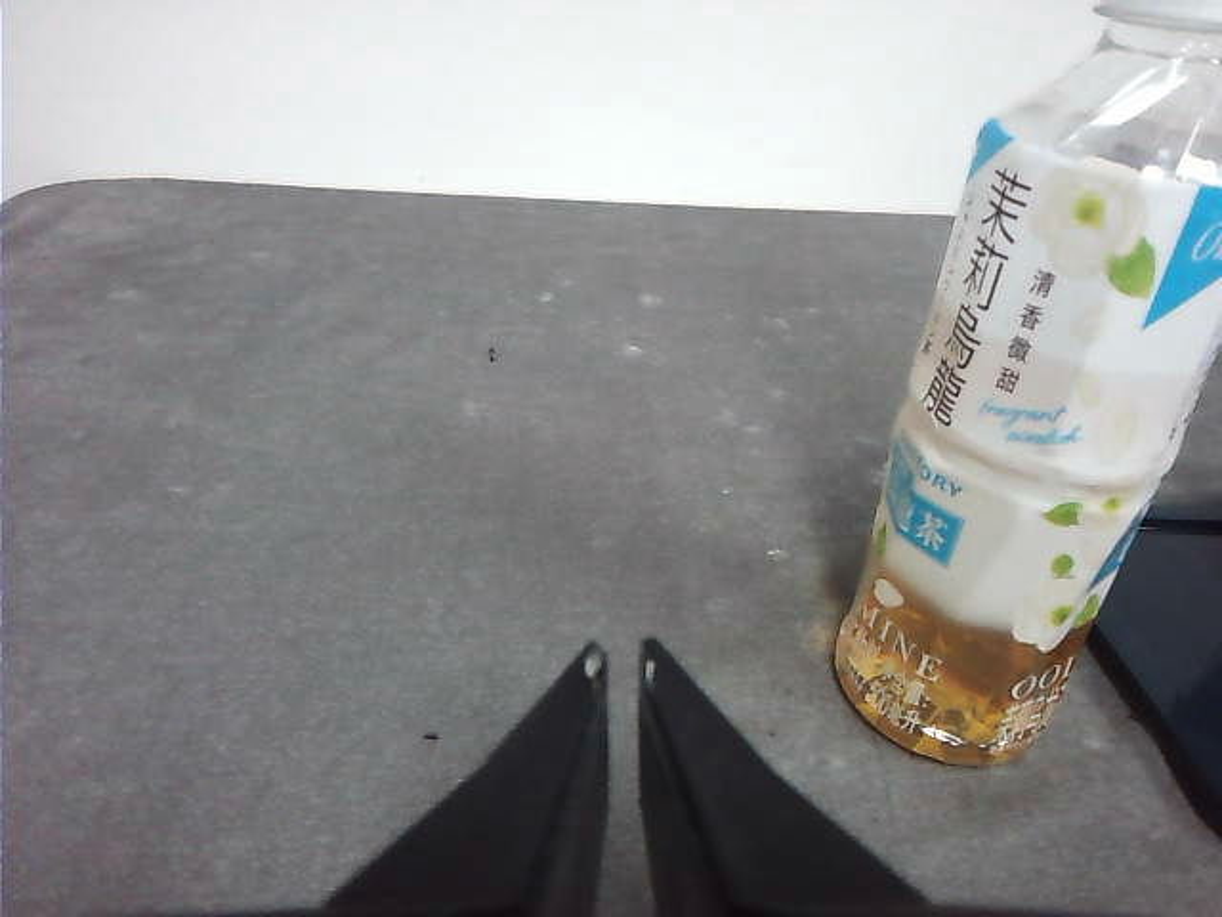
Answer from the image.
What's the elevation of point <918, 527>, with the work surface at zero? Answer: 3 in
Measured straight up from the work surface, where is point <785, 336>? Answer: 0 in
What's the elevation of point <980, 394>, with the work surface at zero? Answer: 5 in
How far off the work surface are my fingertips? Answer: 5 in
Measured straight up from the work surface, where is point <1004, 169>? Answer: 7 in
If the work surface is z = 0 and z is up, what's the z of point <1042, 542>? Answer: 3 in
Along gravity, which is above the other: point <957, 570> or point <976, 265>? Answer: Point <976, 265>
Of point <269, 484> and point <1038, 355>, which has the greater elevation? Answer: Point <1038, 355>
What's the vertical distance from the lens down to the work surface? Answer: 8 in
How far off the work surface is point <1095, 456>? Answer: 4 in
